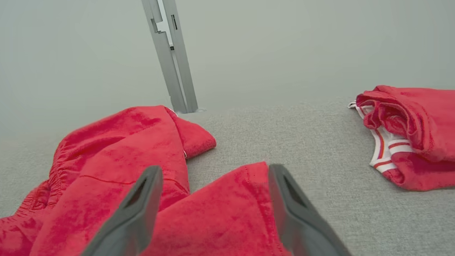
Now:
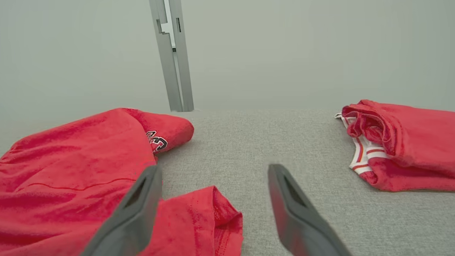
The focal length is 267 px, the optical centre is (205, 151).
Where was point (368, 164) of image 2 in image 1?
[391, 160]
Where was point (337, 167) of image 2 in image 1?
[356, 165]
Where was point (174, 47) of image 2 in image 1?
[171, 46]
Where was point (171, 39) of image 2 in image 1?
[168, 37]
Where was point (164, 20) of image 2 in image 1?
[159, 19]
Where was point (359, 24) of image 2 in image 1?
[367, 3]
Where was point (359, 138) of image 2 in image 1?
[378, 130]
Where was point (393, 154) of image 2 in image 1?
[421, 148]
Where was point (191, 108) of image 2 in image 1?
[195, 108]
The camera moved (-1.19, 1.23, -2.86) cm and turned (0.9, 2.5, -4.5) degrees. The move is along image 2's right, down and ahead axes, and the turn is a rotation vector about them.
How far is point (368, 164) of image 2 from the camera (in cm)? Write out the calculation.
Same point in image 1: (391, 160)
Lens distortion: small
With the camera's turn undone = (391, 160) rotated by (-0.9, -2.5, 4.5) degrees = (373, 178)
Parallax in y = 178 - 164 = 14 px
Pixels from centre = 178 - 151 = 27 px
Depth = (focal length * move down - pixels from centre * move ahead) / parallax = (267 * 1.23 - 27 * (-2.86)) / 14 = (328.41 - (-77.22)) / 14 = 405.63 / 14 = 29.0 cm
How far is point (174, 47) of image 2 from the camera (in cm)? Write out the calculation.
Same point in image 1: (171, 46)
Lens distortion: small
With the camera's turn undone = (171, 46) rotated by (-0.9, -2.5, 4.5) degrees = (168, 47)
Parallax in x = 168 - 174 = -6 px, too small to triangulate
Depth: about 74.8 cm
